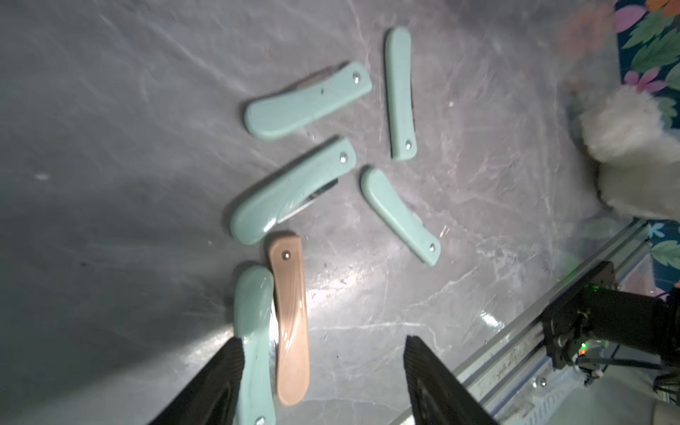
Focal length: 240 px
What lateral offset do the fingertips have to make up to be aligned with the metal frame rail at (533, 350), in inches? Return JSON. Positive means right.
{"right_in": 9.5}
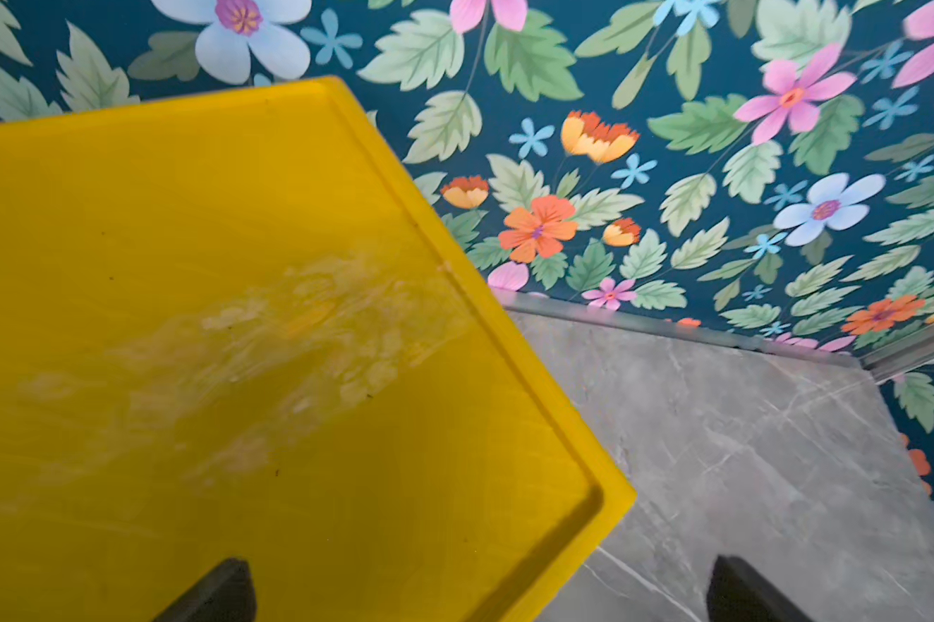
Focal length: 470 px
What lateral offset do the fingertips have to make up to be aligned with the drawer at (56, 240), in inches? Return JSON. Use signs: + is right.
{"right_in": -5.1}
